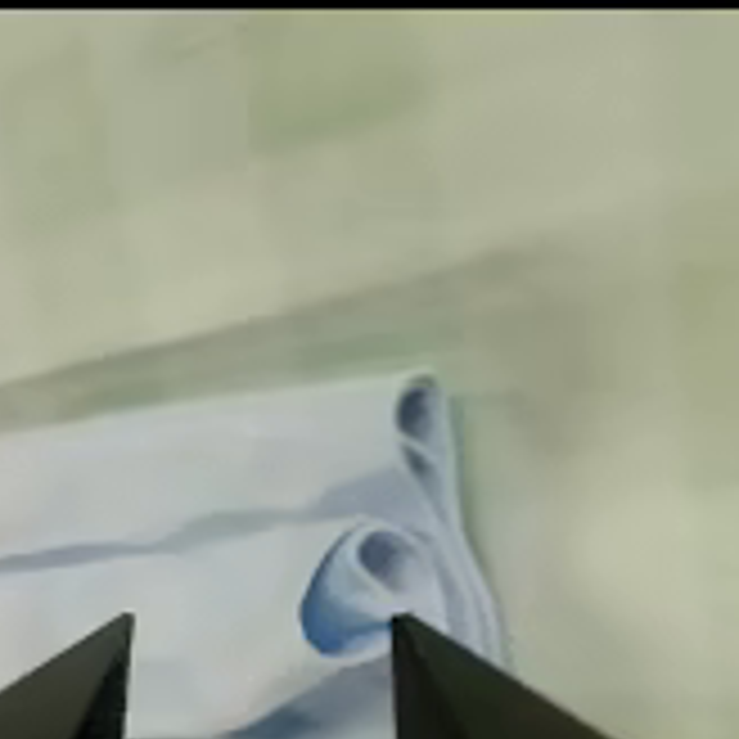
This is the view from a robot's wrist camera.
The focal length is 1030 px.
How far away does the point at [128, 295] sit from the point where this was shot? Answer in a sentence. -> The distance from the camera to the point at [128, 295] comes out to 24 cm.
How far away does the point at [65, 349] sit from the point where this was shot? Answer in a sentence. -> The distance from the camera to the point at [65, 349] comes out to 26 cm.
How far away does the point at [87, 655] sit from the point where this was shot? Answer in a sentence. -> The distance from the camera to the point at [87, 655] comes out to 16 cm.
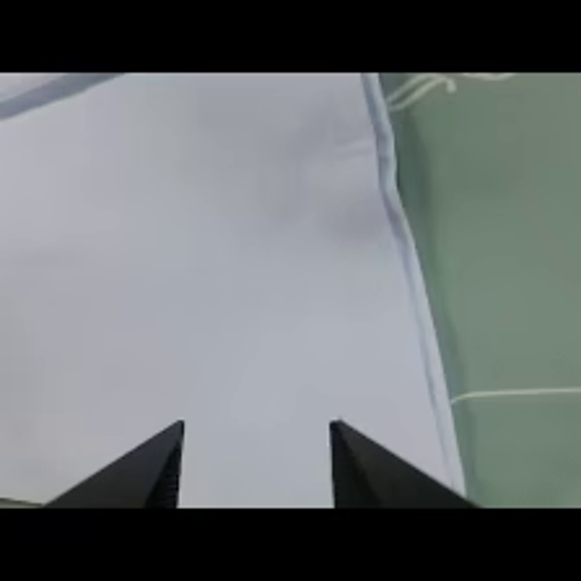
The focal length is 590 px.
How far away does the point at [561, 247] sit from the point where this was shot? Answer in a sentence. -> The distance from the camera to the point at [561, 247] comes out to 21 cm.
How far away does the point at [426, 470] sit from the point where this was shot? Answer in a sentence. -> The distance from the camera to the point at [426, 470] comes out to 26 cm.
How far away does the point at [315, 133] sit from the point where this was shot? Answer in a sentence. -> The distance from the camera to the point at [315, 133] comes out to 24 cm.
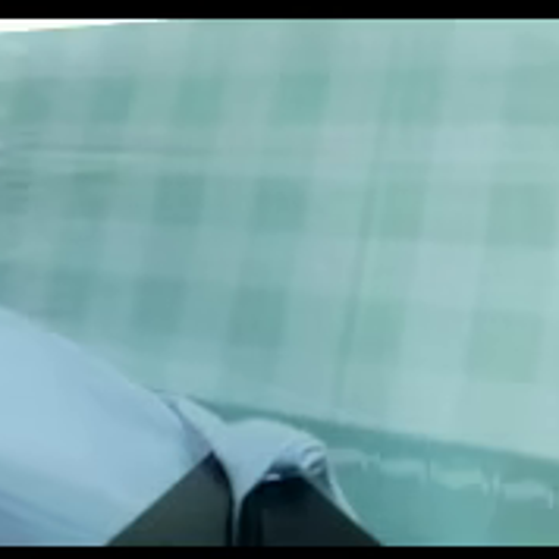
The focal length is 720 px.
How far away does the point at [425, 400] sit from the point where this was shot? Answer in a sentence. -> The distance from the camera to the point at [425, 400] comes out to 44 cm.
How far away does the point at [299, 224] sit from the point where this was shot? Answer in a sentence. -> The distance from the camera to the point at [299, 224] comes out to 49 cm.
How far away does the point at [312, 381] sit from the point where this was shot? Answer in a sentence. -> The distance from the camera to the point at [312, 381] comes out to 46 cm.
